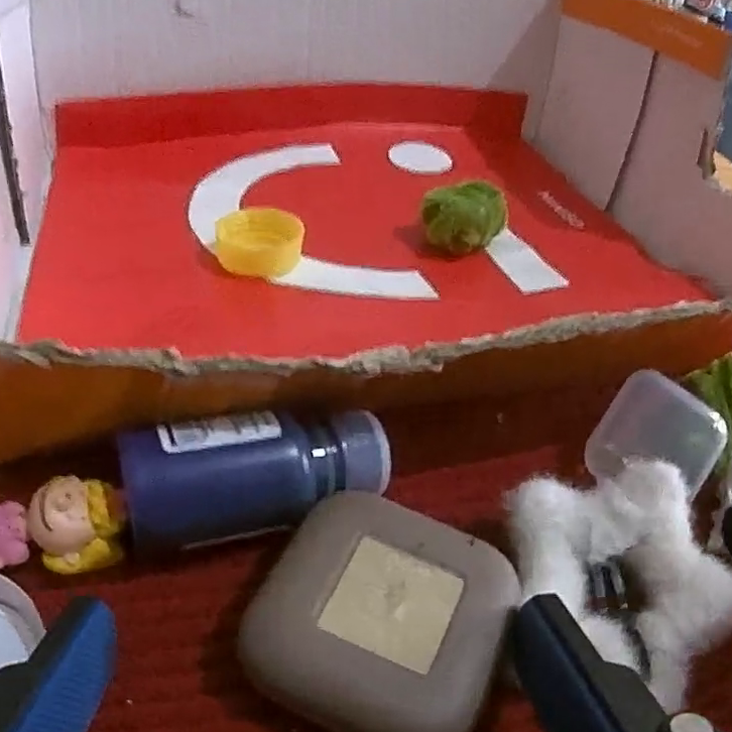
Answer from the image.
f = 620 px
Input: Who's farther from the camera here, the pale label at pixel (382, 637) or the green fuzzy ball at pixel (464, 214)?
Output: The green fuzzy ball is further.
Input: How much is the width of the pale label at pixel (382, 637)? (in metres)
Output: About 0.023 m, judging by the image.
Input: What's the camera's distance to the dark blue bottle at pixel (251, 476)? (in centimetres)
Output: 12.5 cm from the camera.
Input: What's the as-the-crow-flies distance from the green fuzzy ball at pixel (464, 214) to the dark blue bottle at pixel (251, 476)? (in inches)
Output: They're about 5.6 in apart.
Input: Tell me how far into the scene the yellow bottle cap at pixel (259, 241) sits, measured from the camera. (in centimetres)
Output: 20.6 cm or so.
